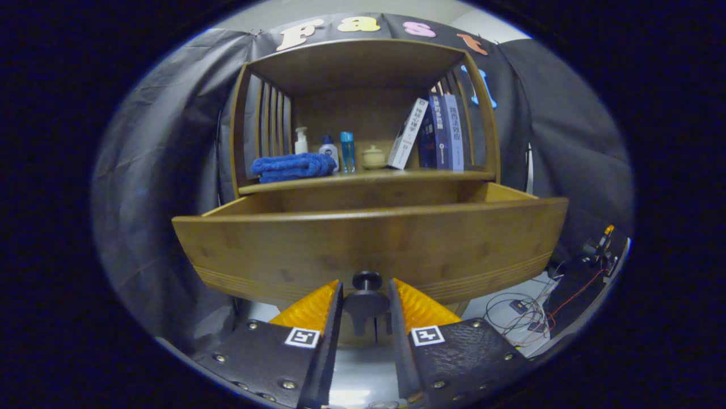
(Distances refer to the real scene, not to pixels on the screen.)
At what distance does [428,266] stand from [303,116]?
2.263 ft

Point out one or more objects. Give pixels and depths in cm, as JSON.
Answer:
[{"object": "drawer", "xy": [368, 238], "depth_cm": 14.9}]

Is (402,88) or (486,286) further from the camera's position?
(402,88)

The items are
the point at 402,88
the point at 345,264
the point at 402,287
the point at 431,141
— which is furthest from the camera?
the point at 402,88

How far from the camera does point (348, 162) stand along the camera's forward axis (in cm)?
56.2

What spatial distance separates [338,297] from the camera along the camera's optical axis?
11.5 cm

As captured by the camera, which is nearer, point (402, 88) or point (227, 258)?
point (227, 258)

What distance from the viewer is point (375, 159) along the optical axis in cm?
53.4

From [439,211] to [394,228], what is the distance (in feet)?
0.130

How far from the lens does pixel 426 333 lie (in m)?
0.062

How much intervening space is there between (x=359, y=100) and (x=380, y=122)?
13.0 centimetres

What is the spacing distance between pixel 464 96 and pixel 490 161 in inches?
8.73

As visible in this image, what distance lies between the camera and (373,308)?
123 millimetres

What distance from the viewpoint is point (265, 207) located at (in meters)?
0.380

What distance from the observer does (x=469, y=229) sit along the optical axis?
0.146 metres

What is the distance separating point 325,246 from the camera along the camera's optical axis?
152 mm

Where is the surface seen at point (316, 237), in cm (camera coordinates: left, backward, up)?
(4.2, -14.9, -2.4)

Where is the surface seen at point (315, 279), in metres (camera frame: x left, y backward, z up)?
(0.051, -0.164, -0.075)
